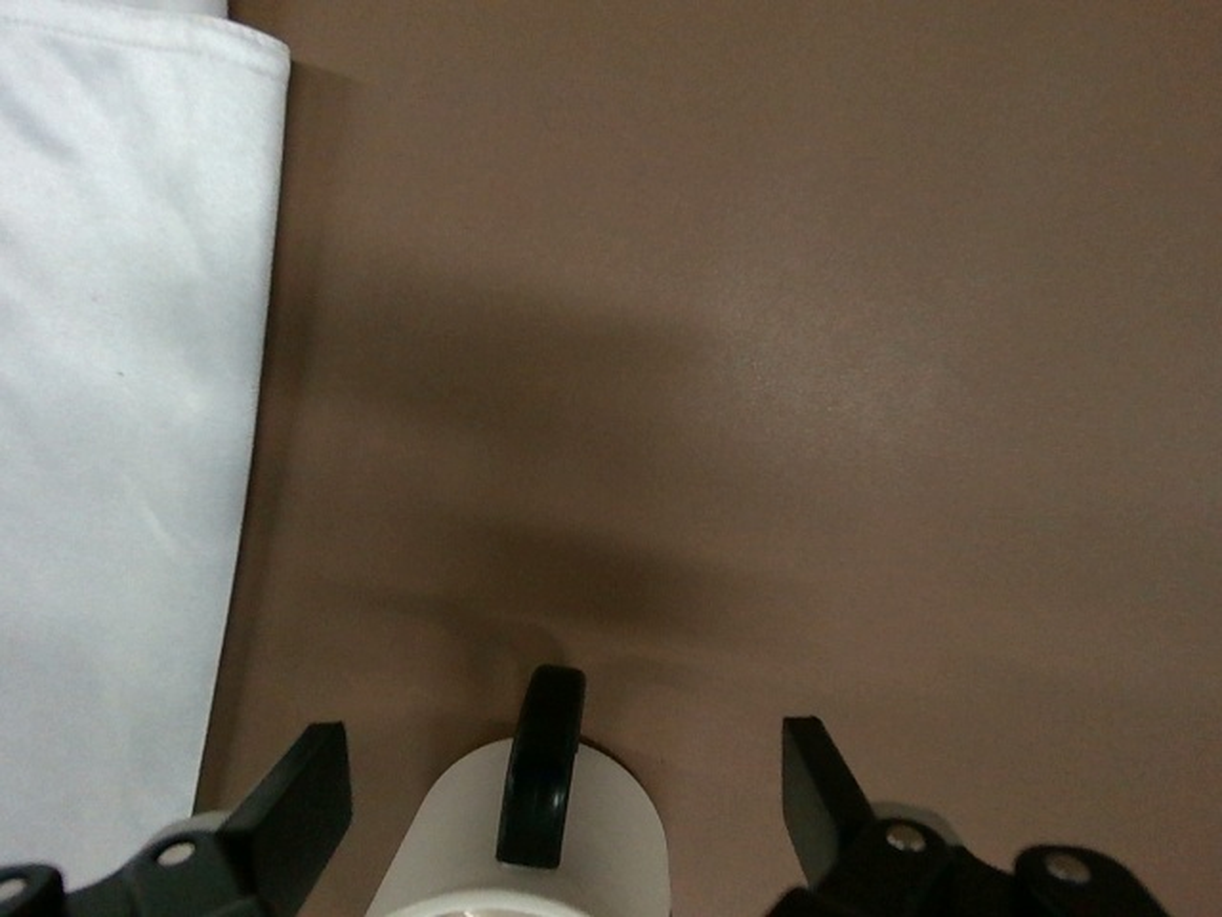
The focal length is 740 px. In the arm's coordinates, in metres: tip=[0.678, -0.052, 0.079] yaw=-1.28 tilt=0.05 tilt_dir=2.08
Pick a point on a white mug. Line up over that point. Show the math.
White mug: at (526, 853)
Where the gripper would land: (591, 609)
Offset right in the image ≈ -0.012 m
Offset up in the image ≈ -0.038 m
Image right, in the arm's axes = (cos(yaw), sin(yaw)) = (cos(-1.28), sin(-1.28)) = (0.287, -0.958)
Image up, in the arm's axes = (-sin(yaw), cos(yaw)) = (0.958, 0.287)
Move = offset right · image right + offset up · image up = -0.012 · (0.287, -0.958) + (-0.038) · (0.958, 0.287) = (-0.040, 0.001) m
New position = tip + move = (0.678, -0.052) + (-0.040, 0.001) = (0.638, -0.051) m
Distance to move = √((-0.040)² + 0.001²) = 0.040 m
Already lined up (within 0.02 m)? 0.040 ≥ 0.02, so no
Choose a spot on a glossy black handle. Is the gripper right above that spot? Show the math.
Glossy black handle: at (541, 786)
Where the gripper would land: (591, 609)
Offset right in the image ≈ -0.010 m
Offset up in the image ≈ -0.025 m
Image right, in the arm's axes = (cos(yaw), sin(yaw)) = (cos(-1.28), sin(-1.28)) = (0.287, -0.958)
Image up, in the arm's axes = (-sin(yaw), cos(yaw)) = (0.958, 0.287)
Move = offset right · image right + offset up · image up = -0.010 · (0.287, -0.958) + (-0.025) · (0.958, 0.287) = (-0.027, 0.002) m
New position = tip + move = (0.678, -0.052) + (-0.027, 0.002) = (0.651, -0.050) m
Distance to move = √((-0.027)² + 0.002²) = 0.027 m
Lined up (within 0.02 m)? 0.027 ≥ 0.02, so no
